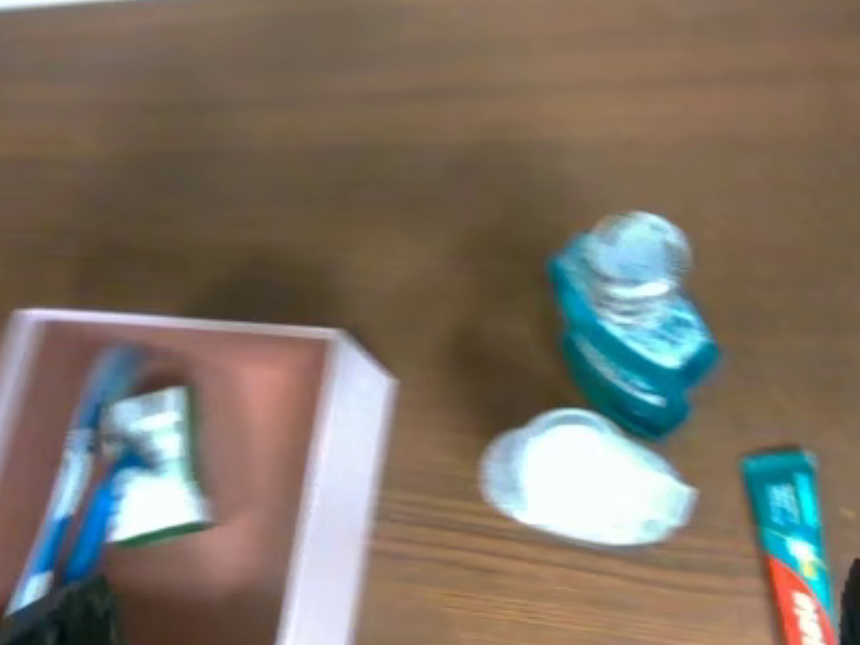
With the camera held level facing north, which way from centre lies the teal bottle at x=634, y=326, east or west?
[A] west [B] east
[B] east

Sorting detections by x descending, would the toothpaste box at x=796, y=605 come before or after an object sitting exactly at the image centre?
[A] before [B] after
[A] before

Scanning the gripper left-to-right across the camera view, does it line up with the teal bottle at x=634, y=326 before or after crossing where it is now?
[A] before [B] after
[B] after

